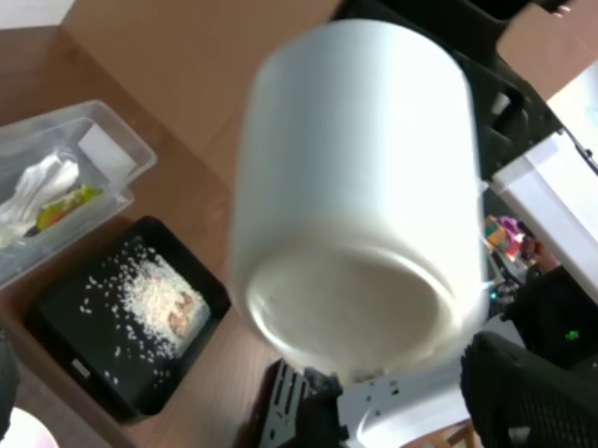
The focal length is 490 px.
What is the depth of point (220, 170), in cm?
106.1
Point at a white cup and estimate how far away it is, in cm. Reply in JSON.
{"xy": [356, 249], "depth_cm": 11.3}
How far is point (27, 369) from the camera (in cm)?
48.3
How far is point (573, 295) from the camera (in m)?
0.384
